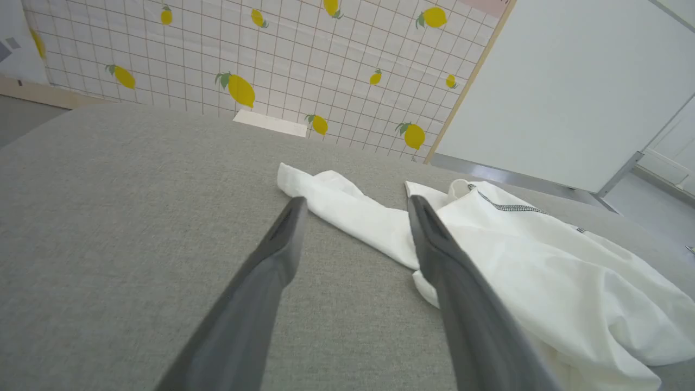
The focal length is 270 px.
Now find how far the surface at (95, 197) is from the wood-framed screen at (271, 65). Round it.
Answer: The distance of the wood-framed screen at (271, 65) from the surface at (95, 197) is about 67 cm.
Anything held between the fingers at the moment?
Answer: No, the fingers are open with nothing gripped between them.
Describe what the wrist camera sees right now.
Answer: A white garment or cloth lies crumpled on a grey fabric-like surface, with one long narrow part stretched out toward the middle. Behind it are a white grid-patterned panel with fruit prints and a plain white board. Two dark, blurry gripper fingers reach in from the bottom.
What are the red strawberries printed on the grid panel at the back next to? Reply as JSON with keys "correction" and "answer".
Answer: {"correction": "the printed fruits are yellow lemons, not red strawberries", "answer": "they are scattered over a white grid pattern, next to a plain white board"}
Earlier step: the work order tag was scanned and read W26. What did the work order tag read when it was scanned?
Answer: W26
